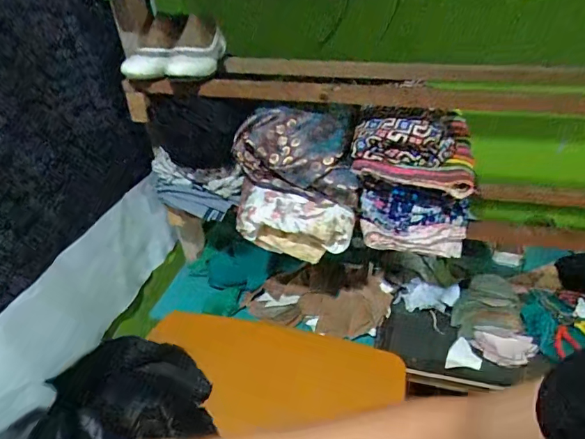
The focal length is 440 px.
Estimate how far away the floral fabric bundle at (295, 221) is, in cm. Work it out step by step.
Endpoints: (236, 210), (351, 239)
Physical size ~ 21.5 cm
Apparent size = sqrt((351 - 236)**2 + (239 - 210)**2) = 119 px
Depth = focal length * physical size / apparent size = 440 * 21.5 / 119 = 79.5 cm
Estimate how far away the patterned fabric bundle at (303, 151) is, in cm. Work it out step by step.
Endpoints: (232, 150), (349, 150)
Physical size ~ 20.7 cm
Apparent size = 349 - 232 = 117 px
Depth = focal length * physical size / apparent size = 440 * 20.7 / 117 = 77.8 cm
